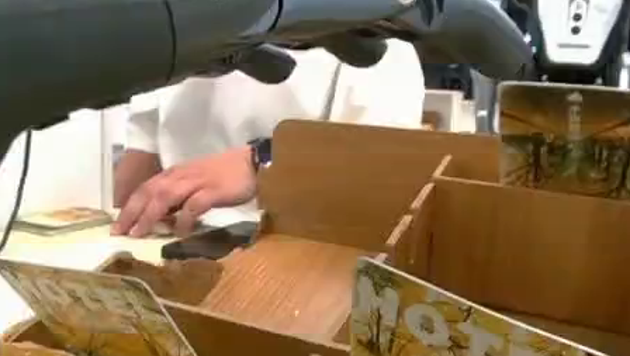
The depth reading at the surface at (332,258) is 29.9 cm.
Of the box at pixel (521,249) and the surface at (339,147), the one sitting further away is the surface at (339,147).
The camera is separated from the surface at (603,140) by 20.9 cm.
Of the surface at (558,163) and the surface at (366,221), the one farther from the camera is the surface at (366,221).
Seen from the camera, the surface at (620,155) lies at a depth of 21.1 cm.
